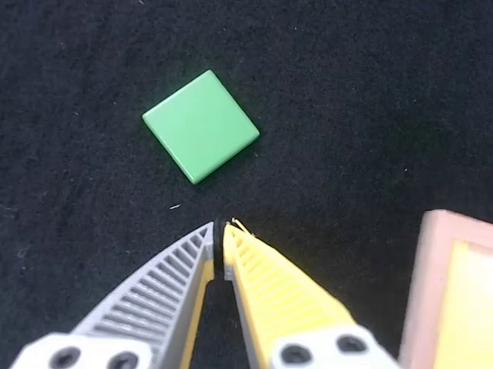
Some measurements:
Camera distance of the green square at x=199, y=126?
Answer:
14.4 cm
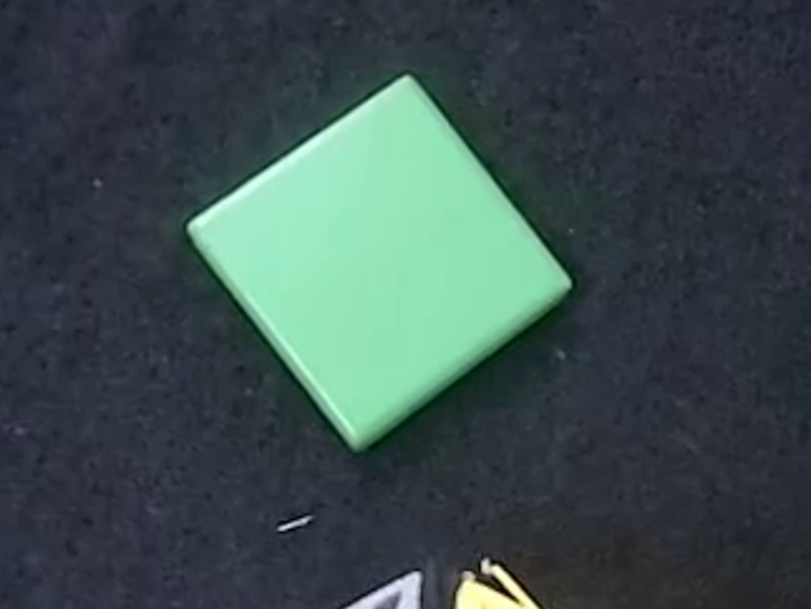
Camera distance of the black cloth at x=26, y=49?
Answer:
14.9 cm
